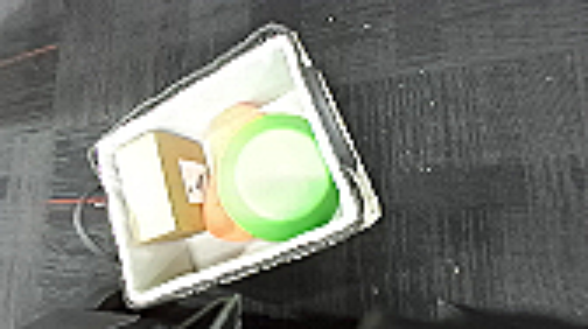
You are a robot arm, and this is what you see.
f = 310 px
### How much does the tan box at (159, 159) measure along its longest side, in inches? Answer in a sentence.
Based on the photo, the length of the tan box at (159, 159) is estimated at 6.7 in.

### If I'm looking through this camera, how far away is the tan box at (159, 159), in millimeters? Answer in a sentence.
Seen from the camera, the tan box at (159, 159) lies at a depth of 490 mm.

